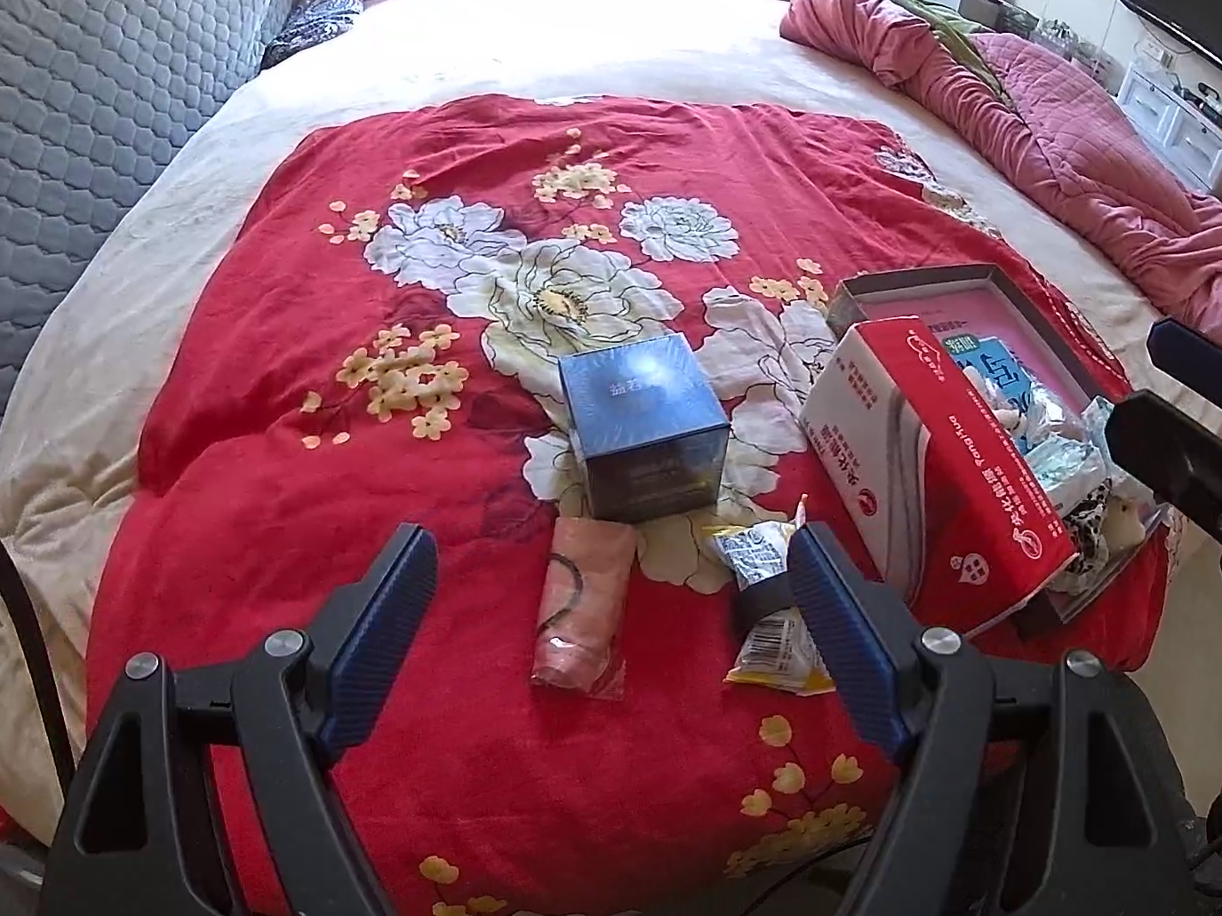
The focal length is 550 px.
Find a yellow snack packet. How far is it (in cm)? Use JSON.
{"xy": [775, 649], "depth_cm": 22.8}
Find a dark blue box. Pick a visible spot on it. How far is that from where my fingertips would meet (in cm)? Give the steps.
Where the fingertips would meet: at (615, 526), depth ~ 13.1 cm
Dark blue box: at (645, 439), depth ~ 25.8 cm
Forward = object depth - fingertip depth = 25.8 - 13.1 = 12.7 cm
Right of the fingertips ~ 1.4 cm
Down from the fingertips ~ -0.9 cm
Straight-line distance = sqrt(forward**2 + right**2 + down**2) = sqrt(12.7**2 + 1.4**2 + (-0.9)**2) = 12.8 cm
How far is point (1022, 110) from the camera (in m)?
0.725
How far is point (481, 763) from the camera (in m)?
0.201
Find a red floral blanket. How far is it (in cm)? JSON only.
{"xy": [410, 474], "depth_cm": 29.7}
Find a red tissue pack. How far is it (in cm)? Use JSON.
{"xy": [934, 465], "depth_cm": 23.3}
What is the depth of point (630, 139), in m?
0.581
